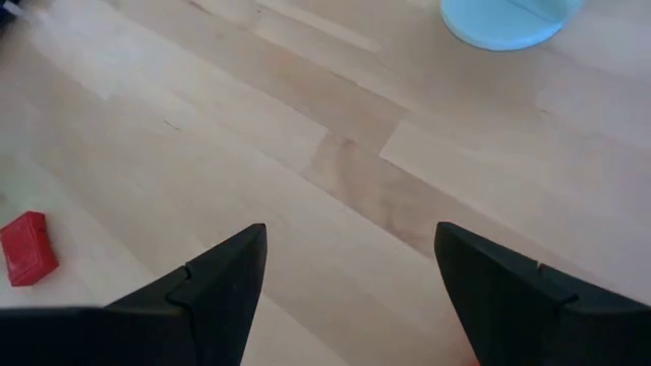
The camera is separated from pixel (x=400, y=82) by 280 millimeters.
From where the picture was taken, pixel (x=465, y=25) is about 272 millimeters away.
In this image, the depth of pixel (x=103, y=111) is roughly 349 millimeters.
